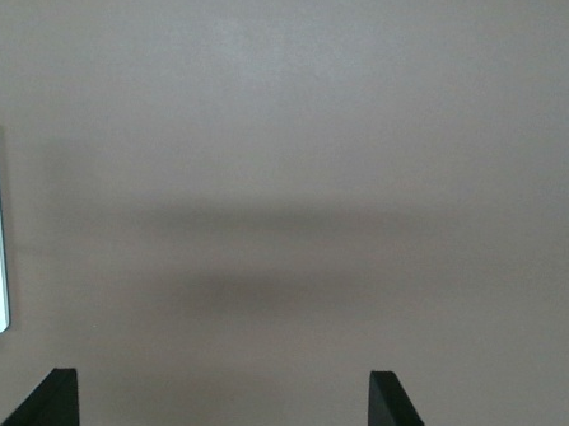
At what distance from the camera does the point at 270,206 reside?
0.528 meters

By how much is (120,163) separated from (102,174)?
0.077 feet

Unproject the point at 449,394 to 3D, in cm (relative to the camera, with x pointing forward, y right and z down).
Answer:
(57.8, 18.7, 20.7)

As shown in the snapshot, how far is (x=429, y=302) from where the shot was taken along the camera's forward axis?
0.555 metres

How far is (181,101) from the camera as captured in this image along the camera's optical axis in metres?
0.502

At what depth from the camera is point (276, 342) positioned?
0.560 meters

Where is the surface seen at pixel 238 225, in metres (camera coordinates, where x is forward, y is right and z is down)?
(0.531, -0.050, 0.013)

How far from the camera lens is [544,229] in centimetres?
54.2

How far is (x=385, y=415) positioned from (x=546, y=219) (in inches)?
18.92

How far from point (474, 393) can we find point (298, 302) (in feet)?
0.751

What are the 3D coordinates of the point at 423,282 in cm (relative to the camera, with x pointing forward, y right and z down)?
(55.0, 15.1, 7.6)

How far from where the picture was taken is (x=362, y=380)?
572mm

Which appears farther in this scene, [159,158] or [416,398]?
[416,398]

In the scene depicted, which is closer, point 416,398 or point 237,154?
point 237,154

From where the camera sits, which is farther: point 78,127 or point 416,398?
point 416,398

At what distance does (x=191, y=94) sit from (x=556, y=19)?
375mm

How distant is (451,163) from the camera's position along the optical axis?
0.524 m

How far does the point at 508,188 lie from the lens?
20.92 inches

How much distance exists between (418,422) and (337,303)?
434 millimetres

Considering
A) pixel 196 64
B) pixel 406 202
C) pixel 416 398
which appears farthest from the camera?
pixel 416 398

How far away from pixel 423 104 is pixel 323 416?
1.202 ft

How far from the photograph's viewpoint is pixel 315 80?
502 mm

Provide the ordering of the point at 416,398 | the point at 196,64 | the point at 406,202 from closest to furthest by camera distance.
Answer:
the point at 196,64 → the point at 406,202 → the point at 416,398
